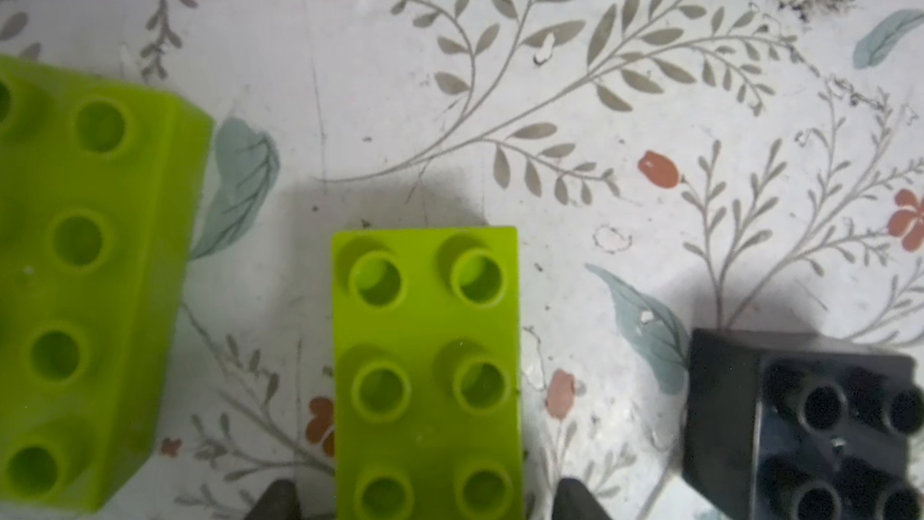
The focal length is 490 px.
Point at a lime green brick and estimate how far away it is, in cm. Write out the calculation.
Pixel: (422, 287)
Opposite edges: (336, 435), (519, 430)
Span in the image = √((519 - 336)² + (435 - 430)²) = 183 px
True span ≈ 2.9 cm
Distance = focal length × true span / span in the image = 490 × 2.9 / 183 = 7.8 cm
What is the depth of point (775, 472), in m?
0.09
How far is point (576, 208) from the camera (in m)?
0.10
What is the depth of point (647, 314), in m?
0.10
